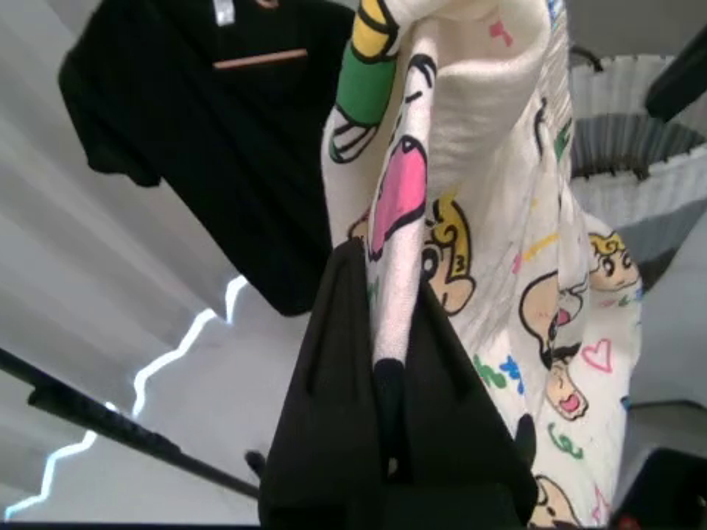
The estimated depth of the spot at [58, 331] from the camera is 121.1 cm.
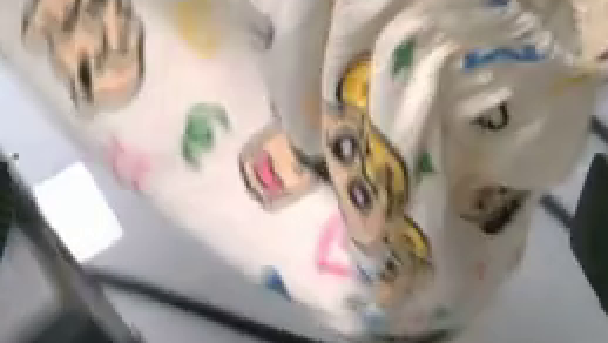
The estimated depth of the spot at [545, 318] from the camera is 107.2 cm.
